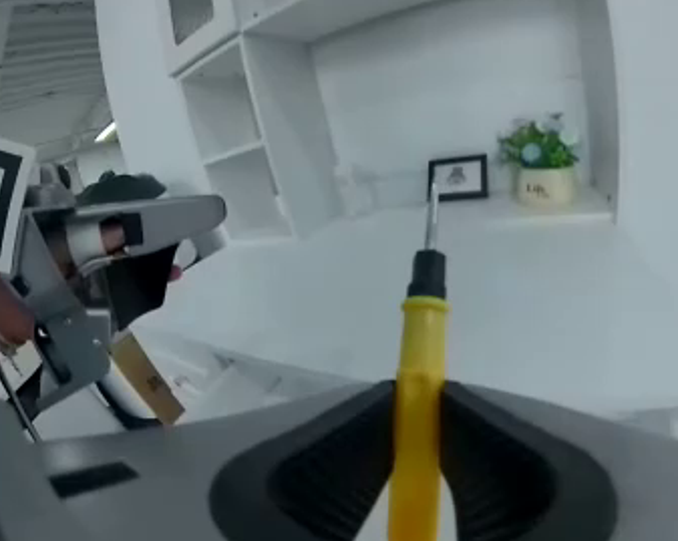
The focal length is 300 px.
At which pixel can you see a handle, and how far away, in cm?
x=411, y=411, 10.5 centimeters
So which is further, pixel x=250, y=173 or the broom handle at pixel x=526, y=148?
not in frame
